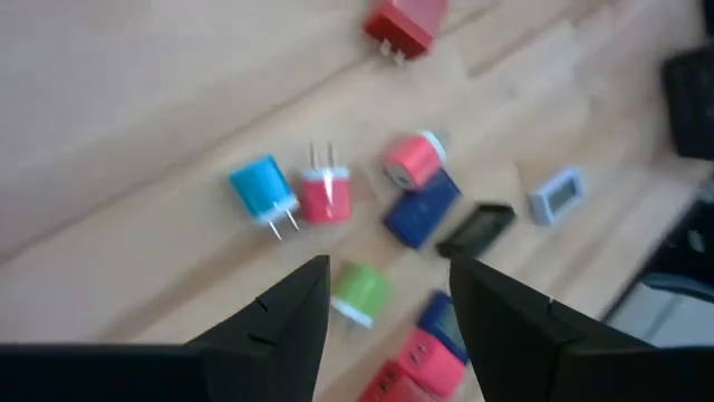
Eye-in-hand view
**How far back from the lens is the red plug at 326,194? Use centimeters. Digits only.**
22.1

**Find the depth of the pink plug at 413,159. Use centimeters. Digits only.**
25.2

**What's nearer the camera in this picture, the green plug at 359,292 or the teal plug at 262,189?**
teal plug

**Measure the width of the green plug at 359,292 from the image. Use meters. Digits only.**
0.036

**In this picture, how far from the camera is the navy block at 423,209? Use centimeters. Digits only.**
26.7

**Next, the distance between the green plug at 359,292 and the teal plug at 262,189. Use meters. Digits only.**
0.092

